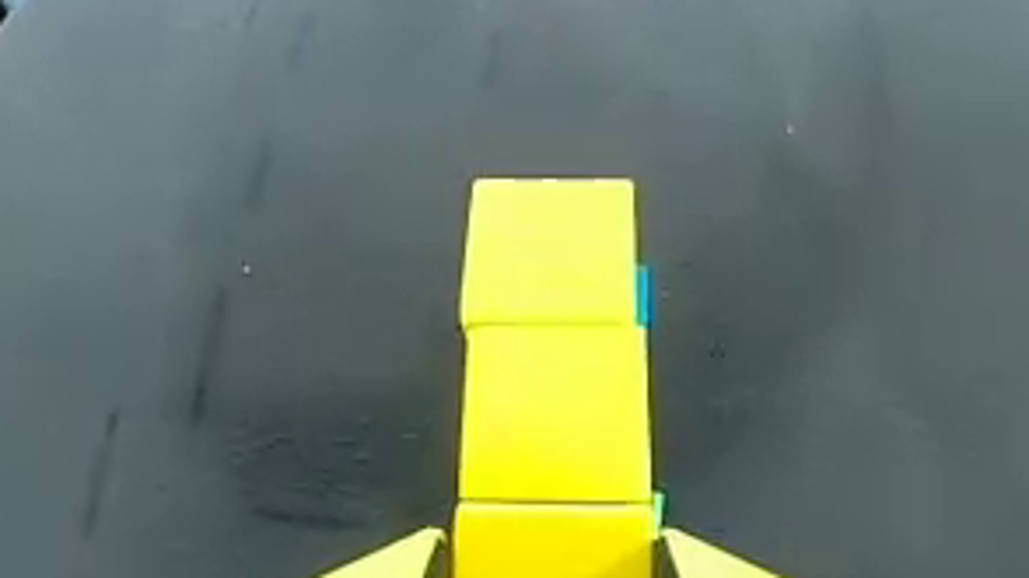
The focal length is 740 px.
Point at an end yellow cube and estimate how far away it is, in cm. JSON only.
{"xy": [551, 243], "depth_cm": 13.2}
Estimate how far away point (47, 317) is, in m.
0.23
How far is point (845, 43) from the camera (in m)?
0.28
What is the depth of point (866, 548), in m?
0.18
